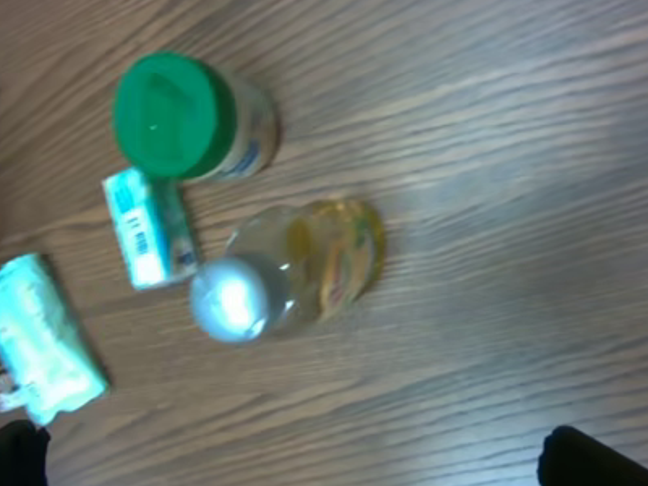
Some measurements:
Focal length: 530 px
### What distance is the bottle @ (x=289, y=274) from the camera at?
Approximately 0.204m.

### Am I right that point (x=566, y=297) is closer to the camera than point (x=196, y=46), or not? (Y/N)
Y

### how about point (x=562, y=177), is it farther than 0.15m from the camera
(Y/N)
Y

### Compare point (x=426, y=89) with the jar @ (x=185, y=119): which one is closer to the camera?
Closer: the jar @ (x=185, y=119)

